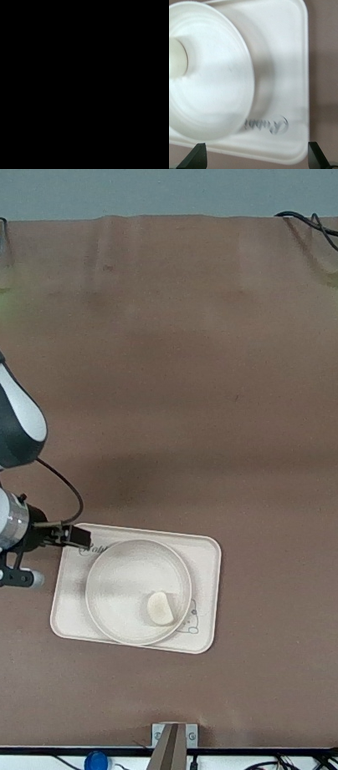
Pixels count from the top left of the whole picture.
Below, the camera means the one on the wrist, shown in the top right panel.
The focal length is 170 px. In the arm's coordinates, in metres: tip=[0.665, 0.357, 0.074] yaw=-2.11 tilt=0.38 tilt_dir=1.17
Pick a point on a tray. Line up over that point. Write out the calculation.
Tray: pixel (281, 42)
Where the gripper would land: (280, 118)
Error right in the image ~ 0.001 m
Error up in the image ~ 0.100 m
Image right, in the arm's axes = (cos(yaw), sin(yaw)) = (cos(-2.11), sin(-2.11)) = (-0.513, -0.858)
Image up, in the arm's axes = (-sin(yaw), cos(yaw)) = (0.858, -0.513)
Move = error right * image right + error up * image up = 0.001 * (-0.513, -0.858) + 0.100 * (0.858, -0.513) = (0.085, -0.052) m
Goal = tip + move = (0.665, 0.357) + (0.085, -0.052) = (0.750, 0.305) m
Distance to move = sqrt(0.085**2 + (-0.052)**2) = 0.100 m
Lined up already (within 0.02 m)? 0.100 >= 0.02, so no
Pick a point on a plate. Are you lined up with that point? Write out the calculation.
Plate: pixel (214, 91)
Where the gripper would land: (280, 118)
Error right in the image ~ -0.104 m
Error up in the image ~ 0.030 m
Image right, in the arm's axes = (cos(yaw), sin(yaw)) = (cos(-2.11), sin(-2.11)) = (-0.513, -0.858)
Image up, in the arm's axes = (-sin(yaw), cos(yaw)) = (0.858, -0.513)
Move = error right * image right + error up * image up = -0.104 * (-0.513, -0.858) + 0.030 * (0.858, -0.513) = (0.079, 0.074) m
Goal = tip + move = (0.665, 0.357) + (0.079, 0.074) = (0.744, 0.431) m
Distance to move = sqrt(0.079**2 + 0.074**2) = 0.108 m
Lined up (within 0.02 m)? 0.108 >= 0.02, so no
